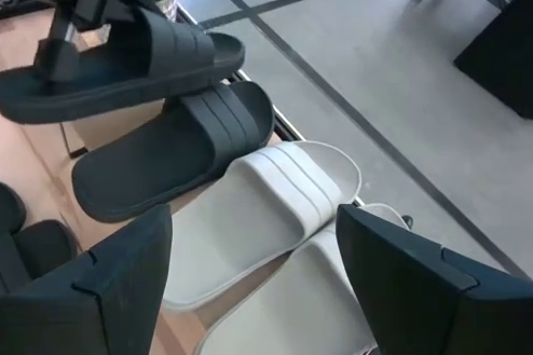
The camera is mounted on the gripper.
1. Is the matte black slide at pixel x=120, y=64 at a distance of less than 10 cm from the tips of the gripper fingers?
no
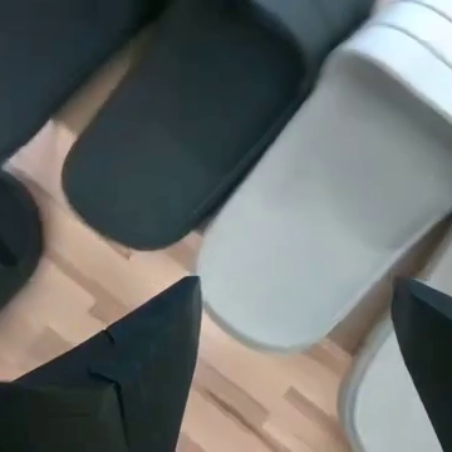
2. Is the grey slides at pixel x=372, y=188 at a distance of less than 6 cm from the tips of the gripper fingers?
no
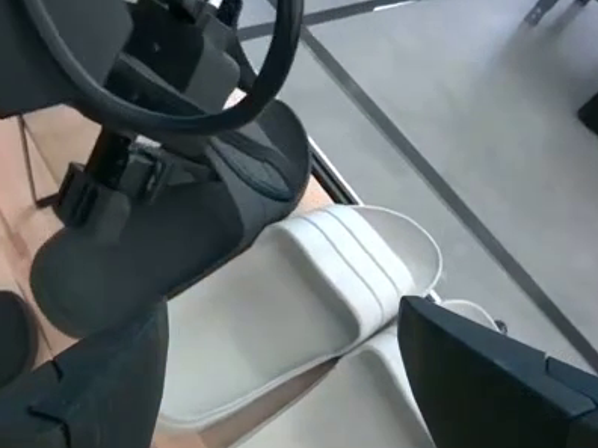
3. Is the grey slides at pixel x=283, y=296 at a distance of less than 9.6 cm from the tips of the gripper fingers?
no
